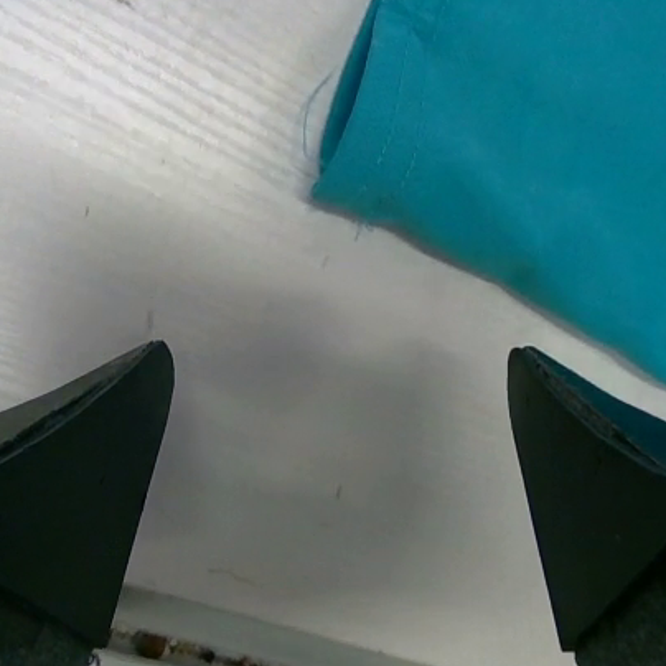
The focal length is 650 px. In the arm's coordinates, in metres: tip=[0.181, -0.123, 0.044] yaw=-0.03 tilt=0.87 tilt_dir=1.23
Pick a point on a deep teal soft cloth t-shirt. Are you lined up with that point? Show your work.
Deep teal soft cloth t-shirt: at (617, 86)
Spot straight below the gripper: (308, 335)
Gap right in the picture ≈ 0.094 m
Gap up in the picture ≈ 0.073 m
Picture right, in the arm's axes = (cos(yaw), sin(yaw)) = (cos(-0.03), sin(-0.03)) = (1.000, -0.030)
Picture up, in the arm's axes = (-sin(yaw), cos(yaw)) = (0.030, 1.000)
Move = gap right × picture right + gap up × picture up = 0.094 × (1.000, -0.030) + 0.073 × (0.030, 1.000) = (0.096, 0.070) m
Target = tip + move = (0.181, -0.123) + (0.096, 0.070) = (0.277, -0.053) m
Distance to move = √(0.096² + 0.070²) = 0.119 m
Lined up (within 0.02 m)? 0.119 ≥ 0.02, so no
